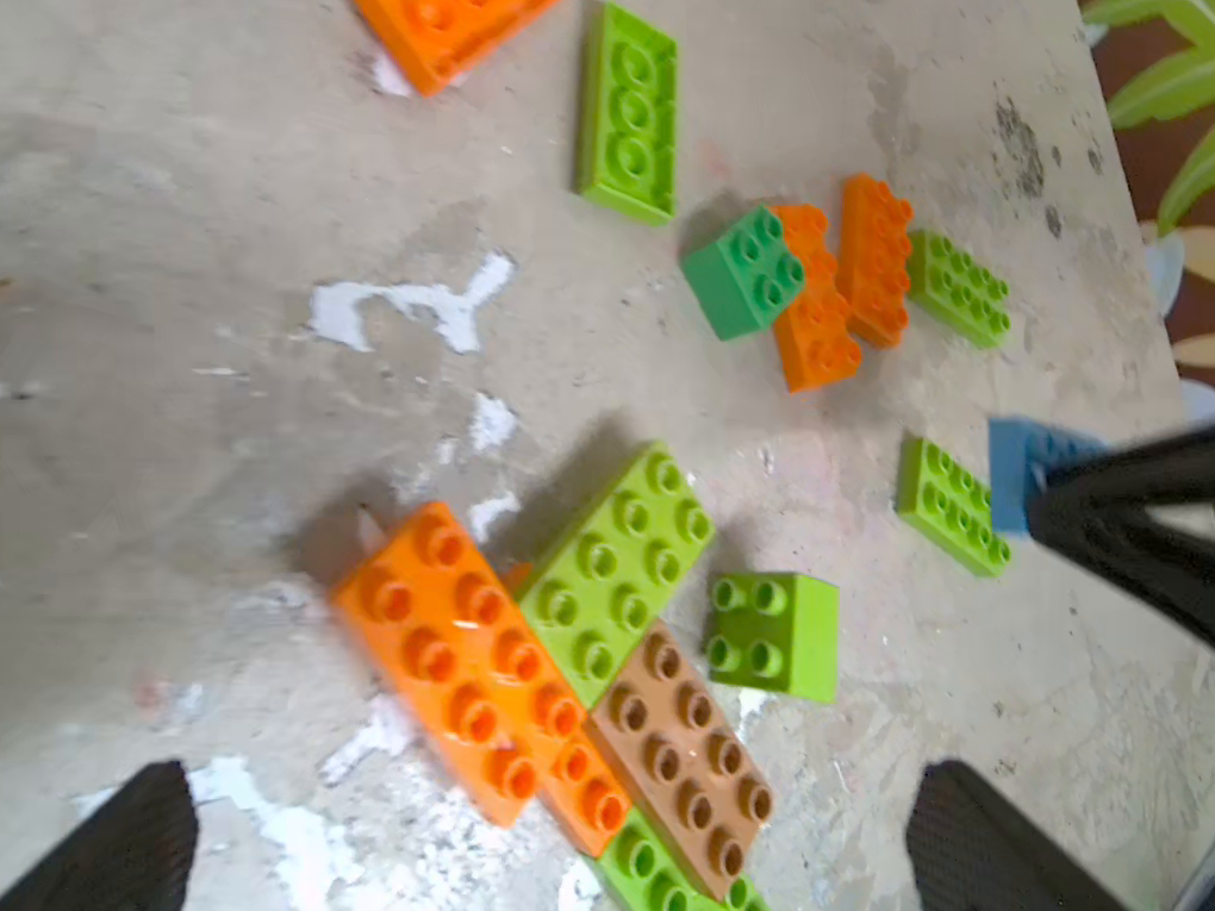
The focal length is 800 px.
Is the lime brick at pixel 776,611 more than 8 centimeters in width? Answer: no
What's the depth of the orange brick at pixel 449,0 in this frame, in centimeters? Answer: Somewhere near 22.1 centimeters.
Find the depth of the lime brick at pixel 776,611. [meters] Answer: Close to 0.232 meters.
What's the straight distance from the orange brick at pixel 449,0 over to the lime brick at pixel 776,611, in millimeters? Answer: About 187 millimeters, straight-line.
